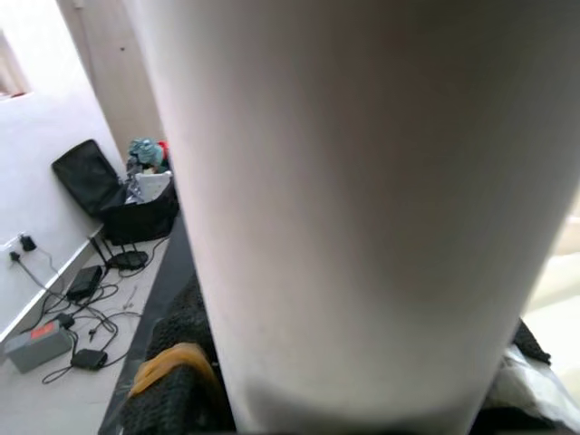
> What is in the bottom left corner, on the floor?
It is a grey box with a red-orange label on top, next to some cables.
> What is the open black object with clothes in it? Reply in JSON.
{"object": "suitcase"}
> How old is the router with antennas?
Can't tell from the photo.
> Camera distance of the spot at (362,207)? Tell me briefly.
I'd say 4.4 centimeters.
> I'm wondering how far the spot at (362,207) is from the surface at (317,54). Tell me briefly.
Somewhere around 1.8 centimeters.
